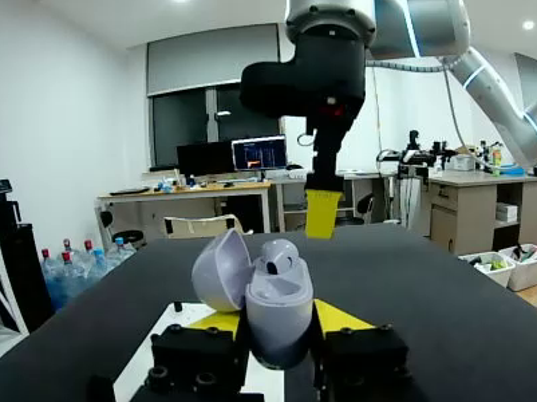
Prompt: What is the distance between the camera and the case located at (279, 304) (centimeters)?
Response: 9 cm

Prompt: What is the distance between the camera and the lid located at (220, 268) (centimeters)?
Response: 10 cm

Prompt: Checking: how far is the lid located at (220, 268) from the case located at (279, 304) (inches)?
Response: 1 in

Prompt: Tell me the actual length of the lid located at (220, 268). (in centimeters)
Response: 3 cm

